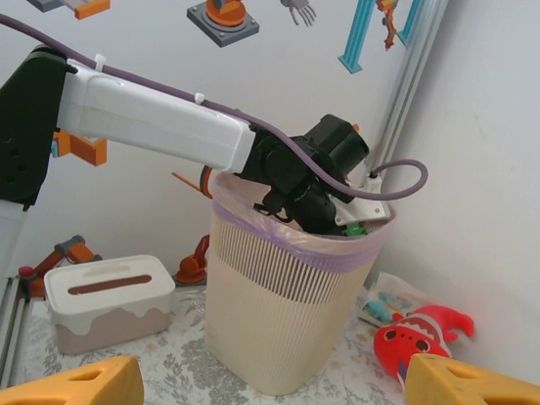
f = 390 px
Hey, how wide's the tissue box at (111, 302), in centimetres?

18.5 cm

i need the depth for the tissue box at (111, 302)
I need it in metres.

0.591 m

